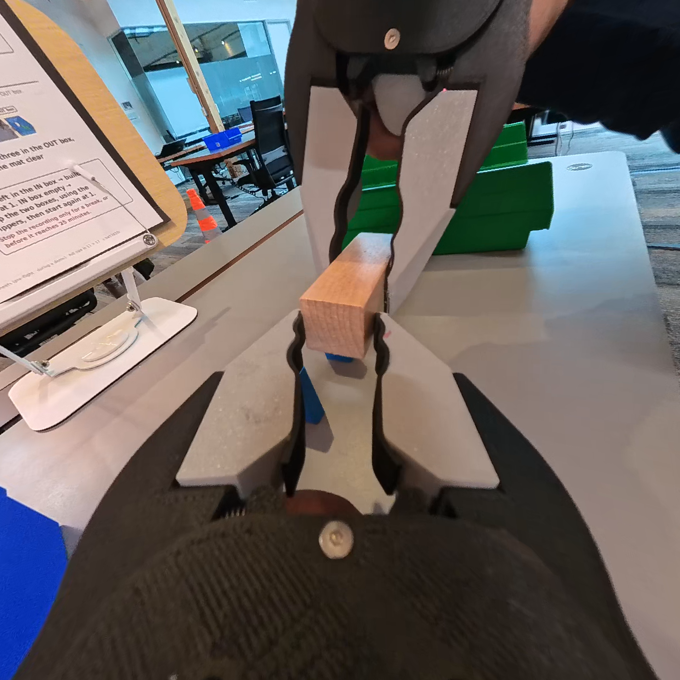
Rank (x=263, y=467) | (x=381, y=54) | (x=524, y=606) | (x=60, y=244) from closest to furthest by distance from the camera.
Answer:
1. (x=524, y=606)
2. (x=263, y=467)
3. (x=381, y=54)
4. (x=60, y=244)

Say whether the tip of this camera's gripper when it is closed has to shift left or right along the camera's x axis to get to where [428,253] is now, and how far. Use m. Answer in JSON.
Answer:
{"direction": "right", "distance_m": 0.044}

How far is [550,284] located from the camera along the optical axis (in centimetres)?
30.6

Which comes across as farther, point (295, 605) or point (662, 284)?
point (662, 284)

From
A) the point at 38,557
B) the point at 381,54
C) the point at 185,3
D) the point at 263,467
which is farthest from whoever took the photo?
the point at 185,3

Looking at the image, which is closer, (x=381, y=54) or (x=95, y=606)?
(x=95, y=606)

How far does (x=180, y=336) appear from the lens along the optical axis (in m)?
0.398

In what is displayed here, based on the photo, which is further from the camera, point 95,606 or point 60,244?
point 60,244

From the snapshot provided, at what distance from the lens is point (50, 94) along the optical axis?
27.8cm

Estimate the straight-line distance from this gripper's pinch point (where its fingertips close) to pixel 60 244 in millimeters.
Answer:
316

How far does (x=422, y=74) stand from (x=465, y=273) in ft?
0.901

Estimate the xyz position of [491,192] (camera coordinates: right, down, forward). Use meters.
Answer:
(0.170, -0.164, 0.319)

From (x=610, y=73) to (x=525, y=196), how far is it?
158 mm

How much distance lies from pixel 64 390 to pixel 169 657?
1.496 ft

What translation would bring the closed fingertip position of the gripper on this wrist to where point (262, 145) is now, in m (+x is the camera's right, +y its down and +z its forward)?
(-0.710, -1.784, 2.480)

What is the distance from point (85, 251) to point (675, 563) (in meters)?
0.497

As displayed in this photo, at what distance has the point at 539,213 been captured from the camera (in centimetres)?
32.1

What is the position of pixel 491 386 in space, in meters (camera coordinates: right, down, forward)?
(0.124, 0.038, 0.234)

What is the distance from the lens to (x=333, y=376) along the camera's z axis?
0.281 metres

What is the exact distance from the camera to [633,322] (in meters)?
0.248

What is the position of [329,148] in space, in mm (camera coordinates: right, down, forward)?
(-5, -89, 133)

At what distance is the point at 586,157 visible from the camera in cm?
53.8

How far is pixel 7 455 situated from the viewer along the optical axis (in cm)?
30.1

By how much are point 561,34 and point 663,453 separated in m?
0.247

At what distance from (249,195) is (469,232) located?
461.4 cm

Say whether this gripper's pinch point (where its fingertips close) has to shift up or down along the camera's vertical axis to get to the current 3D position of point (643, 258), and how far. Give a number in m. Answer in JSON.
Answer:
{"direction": "up", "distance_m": 0.071}

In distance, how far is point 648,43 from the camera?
0.486 feet
